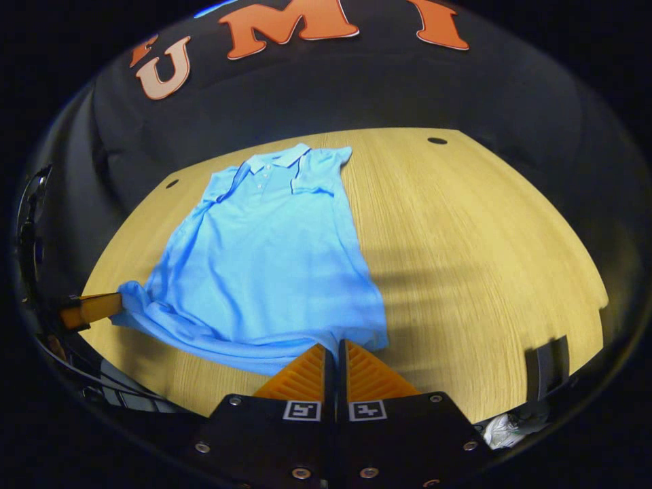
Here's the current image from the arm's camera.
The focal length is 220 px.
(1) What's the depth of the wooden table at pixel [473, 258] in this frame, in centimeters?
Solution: That's 21.3 centimeters.
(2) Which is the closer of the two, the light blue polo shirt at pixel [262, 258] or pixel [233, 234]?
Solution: The light blue polo shirt at pixel [262, 258] is nearer.
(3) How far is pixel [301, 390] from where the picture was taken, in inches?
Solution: Pixel [301, 390] sits about 3.2 inches away.
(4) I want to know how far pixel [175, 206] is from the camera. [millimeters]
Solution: That's 433 millimeters.
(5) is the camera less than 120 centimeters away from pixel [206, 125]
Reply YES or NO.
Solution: YES
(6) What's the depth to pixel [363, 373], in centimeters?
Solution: About 9.7 centimeters from the camera.
